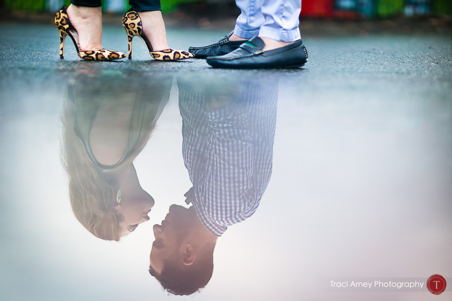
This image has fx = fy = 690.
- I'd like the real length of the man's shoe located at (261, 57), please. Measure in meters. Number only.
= 0.28
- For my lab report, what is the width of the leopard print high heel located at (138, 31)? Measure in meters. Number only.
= 0.07
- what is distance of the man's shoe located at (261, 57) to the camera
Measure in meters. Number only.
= 1.95
